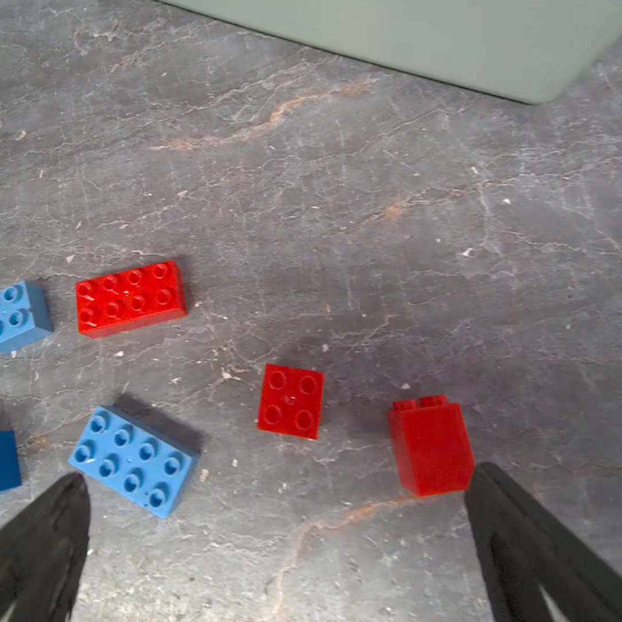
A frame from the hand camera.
(1) What would a ruler say the light-blue lego brick at (122, 454) is, lengthwise? I need it in cm.
Solution: 6.6 cm
(2) What's the distance from my viewpoint to the light-blue lego brick at (122, 454)? I need it in cm.
Solution: 21.5 cm
